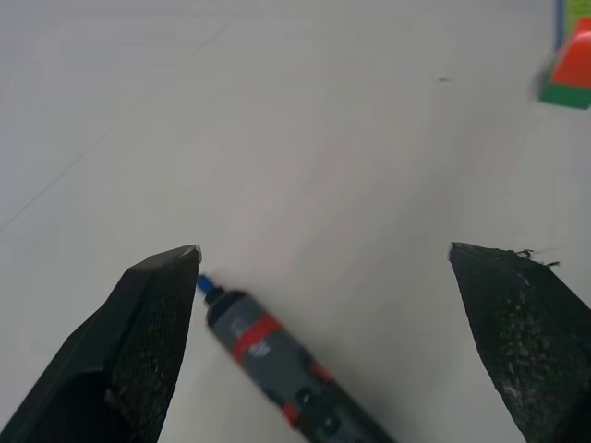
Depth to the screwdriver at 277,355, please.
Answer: 18.2 cm
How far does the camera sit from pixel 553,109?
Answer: 26.1 cm
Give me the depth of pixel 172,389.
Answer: 8.0 cm
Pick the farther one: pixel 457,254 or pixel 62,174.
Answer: pixel 62,174
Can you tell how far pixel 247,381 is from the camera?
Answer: 20.2 cm
